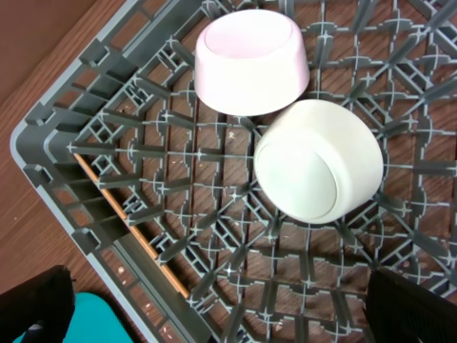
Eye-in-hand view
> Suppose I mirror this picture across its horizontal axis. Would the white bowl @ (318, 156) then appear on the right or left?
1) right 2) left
1) right
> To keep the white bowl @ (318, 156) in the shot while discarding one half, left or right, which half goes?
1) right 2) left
2) left
